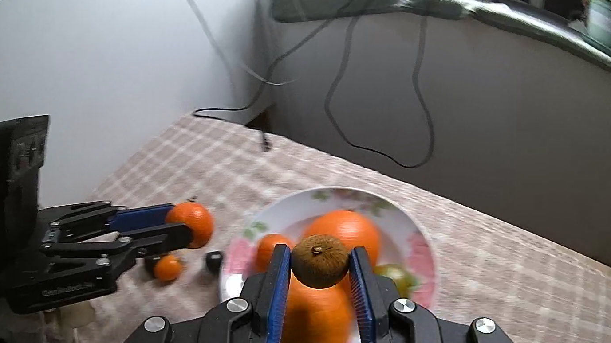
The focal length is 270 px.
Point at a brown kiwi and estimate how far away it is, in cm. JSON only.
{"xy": [319, 261], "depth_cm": 11.2}
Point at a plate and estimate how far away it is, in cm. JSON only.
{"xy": [421, 241], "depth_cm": 22.1}
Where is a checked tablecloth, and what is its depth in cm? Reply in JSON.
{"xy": [514, 282], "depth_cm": 20.7}
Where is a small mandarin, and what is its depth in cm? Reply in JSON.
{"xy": [167, 267], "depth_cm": 23.6}
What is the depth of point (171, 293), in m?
0.232
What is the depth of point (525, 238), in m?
0.240
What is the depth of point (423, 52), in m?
0.427
